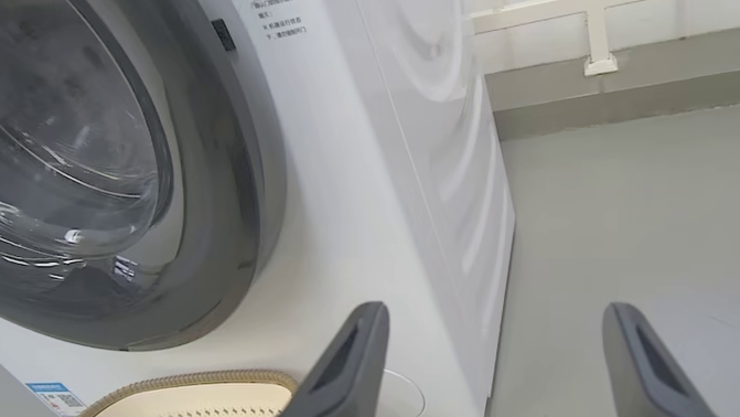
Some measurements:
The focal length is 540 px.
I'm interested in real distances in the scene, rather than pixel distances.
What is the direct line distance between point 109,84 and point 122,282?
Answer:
17.5 centimeters
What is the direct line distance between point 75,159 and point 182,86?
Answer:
22.2 centimeters
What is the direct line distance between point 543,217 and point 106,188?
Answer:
63.2 centimeters
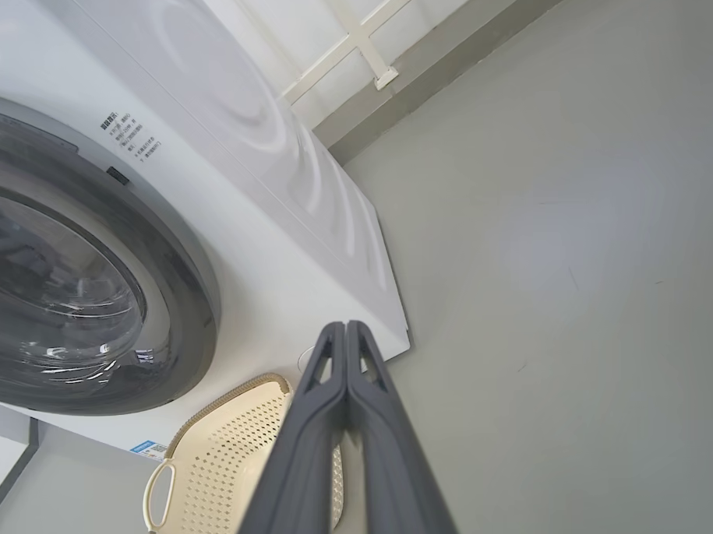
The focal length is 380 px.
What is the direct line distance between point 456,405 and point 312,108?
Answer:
99.8 centimeters
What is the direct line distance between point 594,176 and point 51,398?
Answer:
87.1 centimeters
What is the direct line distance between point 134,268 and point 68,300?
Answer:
18.2 centimeters
